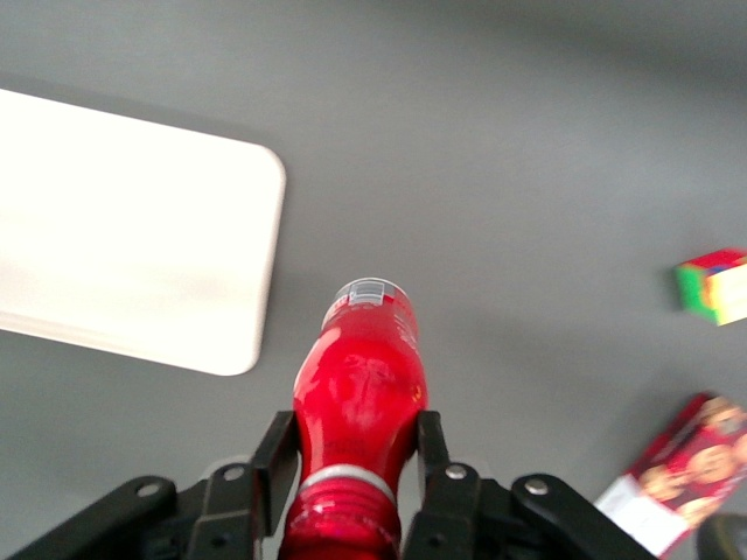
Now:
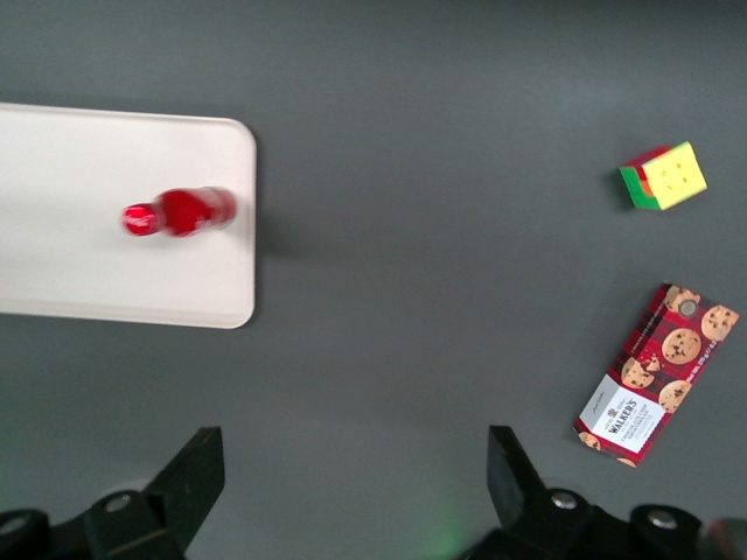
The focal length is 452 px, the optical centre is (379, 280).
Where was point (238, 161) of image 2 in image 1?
[263, 196]
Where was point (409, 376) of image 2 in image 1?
hidden
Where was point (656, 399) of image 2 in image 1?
[681, 513]
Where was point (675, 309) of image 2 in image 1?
[715, 425]
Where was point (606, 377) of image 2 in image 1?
[626, 478]
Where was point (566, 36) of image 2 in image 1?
[652, 115]
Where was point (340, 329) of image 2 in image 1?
hidden
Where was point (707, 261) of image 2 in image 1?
out of view
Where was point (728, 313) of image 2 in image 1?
out of view
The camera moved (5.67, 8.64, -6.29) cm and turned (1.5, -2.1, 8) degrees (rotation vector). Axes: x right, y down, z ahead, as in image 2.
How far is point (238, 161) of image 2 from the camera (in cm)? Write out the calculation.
Same point in image 1: (263, 196)
Lens distortion: small
Corrected for the turn = (263, 196) rotated by (-1.5, 2.1, -8) degrees = (271, 224)
Disparity in y = 224 − 161 = 63 px
Pixels from centre = 224 − 280 = -56 px
Depth = (focal length × move down − pixels from centre × move ahead) / disparity = (452 × 8.64 − (-56) × (-6.29)) / 63 = (3905.28 − 352.24) / 63 = 3553.04 / 63 = 56.4 cm
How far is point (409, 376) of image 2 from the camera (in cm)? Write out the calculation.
Same point in image 1: hidden, so can't triangulate
Estimated depth ≈ 62.1 cm
